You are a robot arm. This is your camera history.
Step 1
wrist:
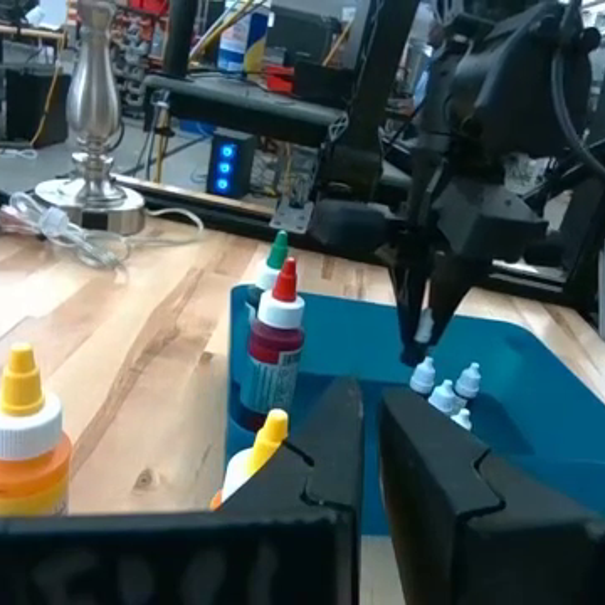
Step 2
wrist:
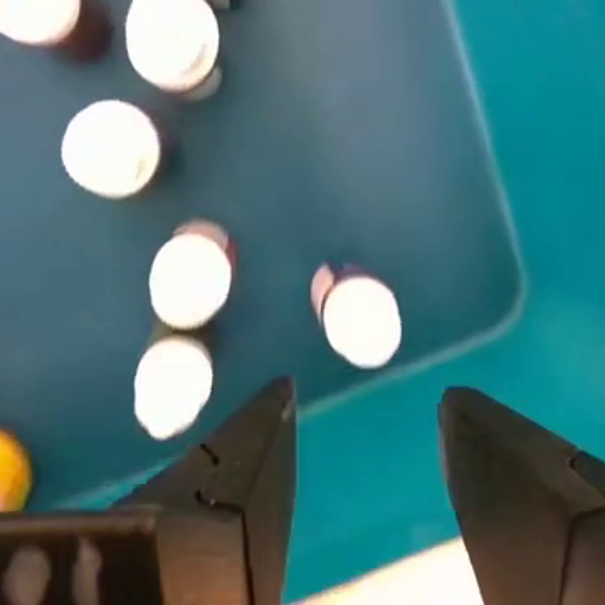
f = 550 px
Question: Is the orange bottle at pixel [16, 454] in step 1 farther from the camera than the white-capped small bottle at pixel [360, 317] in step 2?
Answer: yes

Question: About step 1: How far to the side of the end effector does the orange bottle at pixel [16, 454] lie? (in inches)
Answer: left: 4.8 in

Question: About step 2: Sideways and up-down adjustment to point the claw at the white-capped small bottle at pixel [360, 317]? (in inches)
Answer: left: 0.1 in / up: 0.4 in

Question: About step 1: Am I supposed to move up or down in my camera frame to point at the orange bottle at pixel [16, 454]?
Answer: down

